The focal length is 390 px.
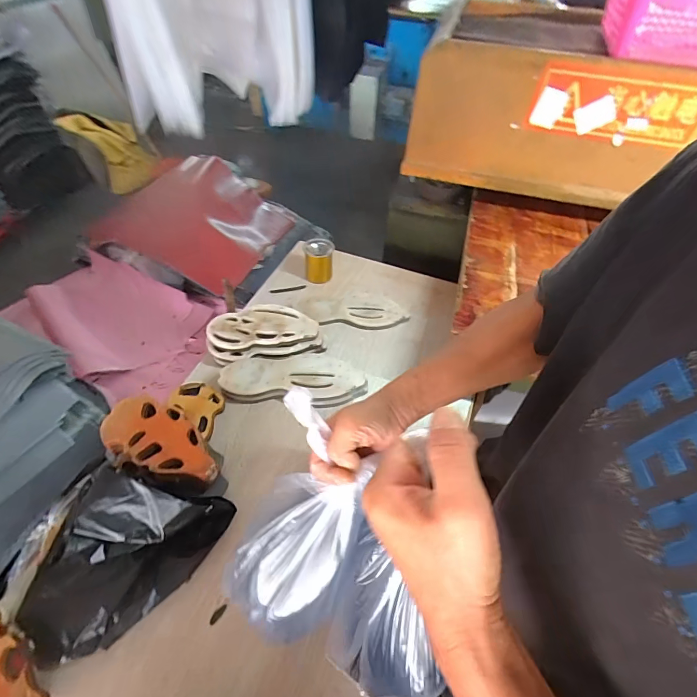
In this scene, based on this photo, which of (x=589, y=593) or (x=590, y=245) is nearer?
(x=589, y=593)

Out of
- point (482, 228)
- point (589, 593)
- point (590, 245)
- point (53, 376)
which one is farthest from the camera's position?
point (53, 376)

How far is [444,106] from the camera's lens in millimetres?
817

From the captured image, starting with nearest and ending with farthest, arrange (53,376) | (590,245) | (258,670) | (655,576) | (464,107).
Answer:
(655,576) < (590,245) < (258,670) < (464,107) < (53,376)

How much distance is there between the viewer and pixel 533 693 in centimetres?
20.5

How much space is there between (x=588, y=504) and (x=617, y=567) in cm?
3.5

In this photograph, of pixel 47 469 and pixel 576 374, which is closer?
pixel 576 374

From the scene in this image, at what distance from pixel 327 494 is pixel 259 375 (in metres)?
0.407

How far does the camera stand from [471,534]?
205 millimetres

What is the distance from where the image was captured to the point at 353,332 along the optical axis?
3.000ft

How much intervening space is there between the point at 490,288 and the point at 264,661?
75.3cm

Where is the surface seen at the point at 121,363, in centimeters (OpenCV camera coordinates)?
(-88.8, 5.8, 153.1)

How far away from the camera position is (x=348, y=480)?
39.2 cm

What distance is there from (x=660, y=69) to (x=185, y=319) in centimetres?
161.7

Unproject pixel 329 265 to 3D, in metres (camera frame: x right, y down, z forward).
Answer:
(-0.049, -0.217, 1.018)

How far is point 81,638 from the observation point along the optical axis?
50.3 cm

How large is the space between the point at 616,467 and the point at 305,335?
2.143 feet

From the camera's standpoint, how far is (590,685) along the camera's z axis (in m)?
0.216

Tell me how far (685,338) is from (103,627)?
696mm

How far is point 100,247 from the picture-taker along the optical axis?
176.4 centimetres

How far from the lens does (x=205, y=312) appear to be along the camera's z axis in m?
1.691

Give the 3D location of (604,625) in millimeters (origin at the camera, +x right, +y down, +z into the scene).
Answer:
(141, 152, 215)

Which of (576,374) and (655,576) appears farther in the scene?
(576,374)
